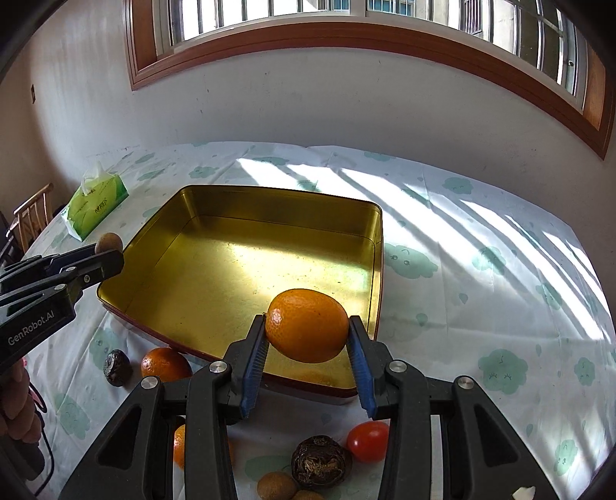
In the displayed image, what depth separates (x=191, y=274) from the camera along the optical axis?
8.94 inches

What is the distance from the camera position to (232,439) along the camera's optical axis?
0.417 ft

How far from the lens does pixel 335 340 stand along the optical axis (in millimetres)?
98

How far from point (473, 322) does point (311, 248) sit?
184 millimetres

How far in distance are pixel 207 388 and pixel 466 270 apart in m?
0.268

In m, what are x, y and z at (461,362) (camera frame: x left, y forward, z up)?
(-0.133, 0.158, -0.086)

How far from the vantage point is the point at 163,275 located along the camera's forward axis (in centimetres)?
22.5

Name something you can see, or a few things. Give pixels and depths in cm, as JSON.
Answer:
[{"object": "red tomato", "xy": [368, 440], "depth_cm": 10.9}, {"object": "dark wrinkled fruit", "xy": [116, 367], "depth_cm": 13.3}, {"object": "brown fruit", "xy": [109, 242], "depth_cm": 13.0}, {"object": "orange", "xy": [308, 325], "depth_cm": 9.7}]

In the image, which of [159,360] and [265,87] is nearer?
[159,360]

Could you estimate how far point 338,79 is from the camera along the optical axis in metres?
0.415

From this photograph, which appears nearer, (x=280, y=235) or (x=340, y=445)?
(x=340, y=445)

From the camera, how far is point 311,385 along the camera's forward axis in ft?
0.373

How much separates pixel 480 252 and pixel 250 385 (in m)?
0.298

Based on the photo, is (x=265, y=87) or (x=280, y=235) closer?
(x=280, y=235)

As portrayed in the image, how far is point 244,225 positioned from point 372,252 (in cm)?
15.0

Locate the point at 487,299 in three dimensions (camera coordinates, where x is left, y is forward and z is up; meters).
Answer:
(-0.193, 0.196, -0.041)

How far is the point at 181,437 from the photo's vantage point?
0.099 m

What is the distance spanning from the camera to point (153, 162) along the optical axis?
0.454 m
